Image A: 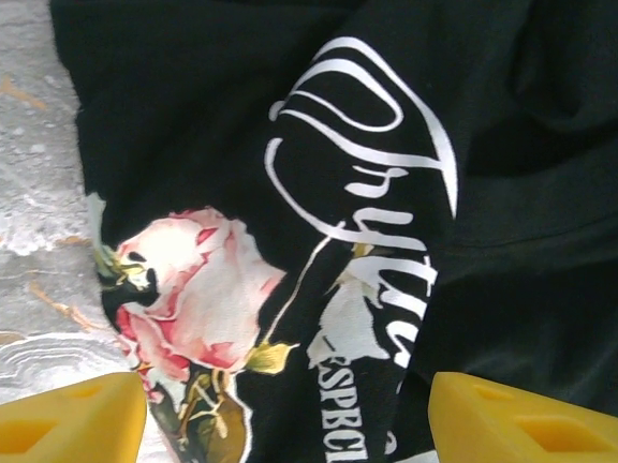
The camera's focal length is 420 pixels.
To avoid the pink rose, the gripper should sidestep right.
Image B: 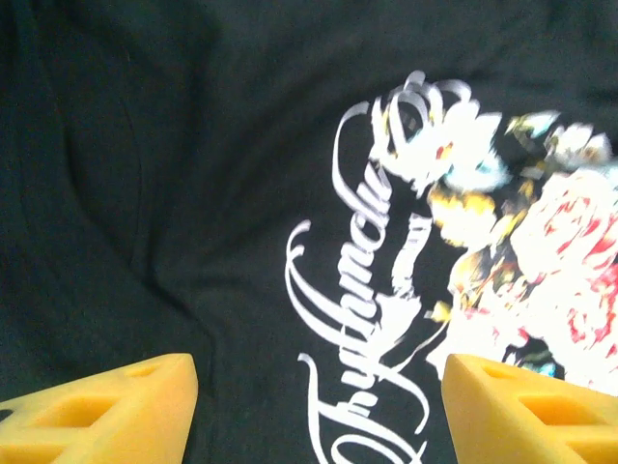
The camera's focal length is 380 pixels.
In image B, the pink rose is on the right.
